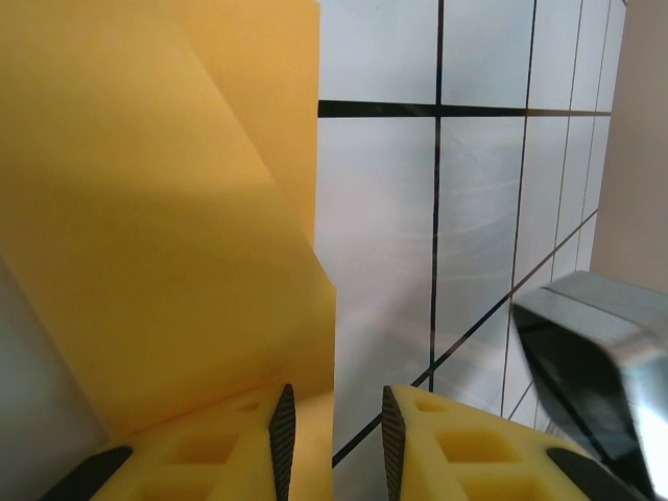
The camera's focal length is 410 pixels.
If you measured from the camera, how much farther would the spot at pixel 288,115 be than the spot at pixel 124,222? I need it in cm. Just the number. 2.4
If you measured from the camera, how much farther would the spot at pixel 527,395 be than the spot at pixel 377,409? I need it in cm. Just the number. 17.6
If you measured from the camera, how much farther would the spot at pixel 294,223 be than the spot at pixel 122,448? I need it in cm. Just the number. 2.5
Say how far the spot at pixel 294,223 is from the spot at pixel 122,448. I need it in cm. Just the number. 5.1
